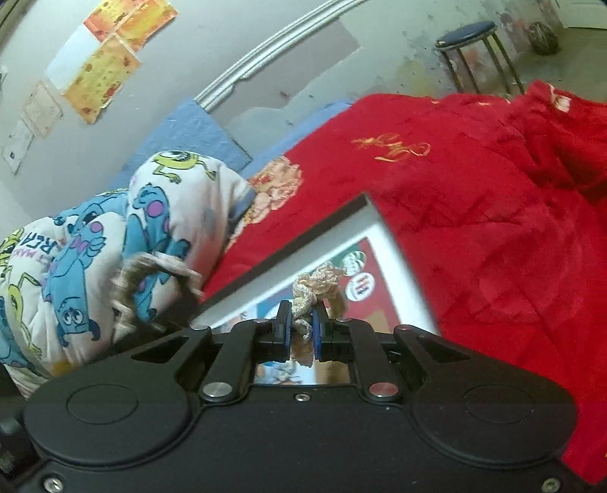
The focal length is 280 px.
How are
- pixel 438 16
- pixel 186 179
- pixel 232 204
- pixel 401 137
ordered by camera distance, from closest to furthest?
pixel 401 137
pixel 186 179
pixel 232 204
pixel 438 16

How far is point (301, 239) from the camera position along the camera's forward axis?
12.95 inches

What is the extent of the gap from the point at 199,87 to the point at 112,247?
859mm

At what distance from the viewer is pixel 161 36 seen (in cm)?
88.2

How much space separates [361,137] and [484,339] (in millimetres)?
446

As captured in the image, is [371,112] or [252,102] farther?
[252,102]

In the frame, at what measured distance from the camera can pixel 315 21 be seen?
38.68 inches

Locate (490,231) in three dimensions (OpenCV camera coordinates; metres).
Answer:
(0.150, -0.006, 0.189)

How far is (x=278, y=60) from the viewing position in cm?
104.1

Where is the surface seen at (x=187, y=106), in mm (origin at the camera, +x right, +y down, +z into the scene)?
(-491, -566, 1049)

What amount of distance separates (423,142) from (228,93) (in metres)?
0.990

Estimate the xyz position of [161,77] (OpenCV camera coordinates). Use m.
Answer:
(-0.612, -0.700, 0.970)

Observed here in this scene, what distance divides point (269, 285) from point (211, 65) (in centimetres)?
108.4

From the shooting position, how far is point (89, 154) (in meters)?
1.027

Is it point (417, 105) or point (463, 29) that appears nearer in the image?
point (417, 105)

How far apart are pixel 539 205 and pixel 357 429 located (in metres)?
0.239

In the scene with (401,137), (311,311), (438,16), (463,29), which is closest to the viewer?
(311,311)

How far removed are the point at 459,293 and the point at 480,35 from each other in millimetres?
1095

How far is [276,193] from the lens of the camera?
1.949 feet

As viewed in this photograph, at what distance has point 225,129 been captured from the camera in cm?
113.4

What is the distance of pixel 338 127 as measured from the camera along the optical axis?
63.8cm

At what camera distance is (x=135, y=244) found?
0.467 metres

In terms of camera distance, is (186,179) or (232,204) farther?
(232,204)
